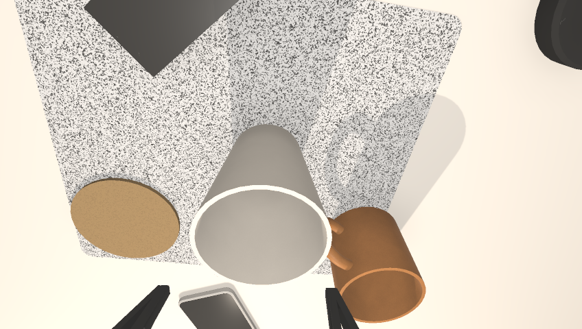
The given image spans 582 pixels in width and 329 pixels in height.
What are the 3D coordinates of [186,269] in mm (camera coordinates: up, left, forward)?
(-123, 122, 366)

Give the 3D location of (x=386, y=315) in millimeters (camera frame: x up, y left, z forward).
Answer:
(-145, -91, 301)

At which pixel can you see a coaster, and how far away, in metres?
(125, 218), 0.317 metres

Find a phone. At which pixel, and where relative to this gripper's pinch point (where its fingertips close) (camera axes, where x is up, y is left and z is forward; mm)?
(216, 310), offset (-128, 75, 259)

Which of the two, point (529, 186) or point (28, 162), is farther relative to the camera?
point (529, 186)

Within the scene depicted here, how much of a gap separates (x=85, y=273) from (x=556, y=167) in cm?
51.4

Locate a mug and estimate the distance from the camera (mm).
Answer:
(369, 253), 274 mm

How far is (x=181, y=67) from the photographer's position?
24.4 cm

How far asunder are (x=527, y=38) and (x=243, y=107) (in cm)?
22.8

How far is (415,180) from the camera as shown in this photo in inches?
12.19

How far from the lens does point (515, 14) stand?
232mm

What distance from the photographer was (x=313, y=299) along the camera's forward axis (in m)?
0.40

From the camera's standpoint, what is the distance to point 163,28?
204mm

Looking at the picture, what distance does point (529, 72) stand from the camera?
0.26m

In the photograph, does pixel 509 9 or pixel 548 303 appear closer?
pixel 509 9

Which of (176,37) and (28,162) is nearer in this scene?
(176,37)

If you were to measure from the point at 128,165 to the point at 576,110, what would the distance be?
1.318ft

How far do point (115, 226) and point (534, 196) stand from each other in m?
0.43

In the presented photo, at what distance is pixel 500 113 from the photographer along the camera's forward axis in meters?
0.28

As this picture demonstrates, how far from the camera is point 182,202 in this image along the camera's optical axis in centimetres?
31.4

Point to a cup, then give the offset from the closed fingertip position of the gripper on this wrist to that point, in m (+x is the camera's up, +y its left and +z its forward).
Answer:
(262, 219), offset (0.009, 0.005, 0.127)
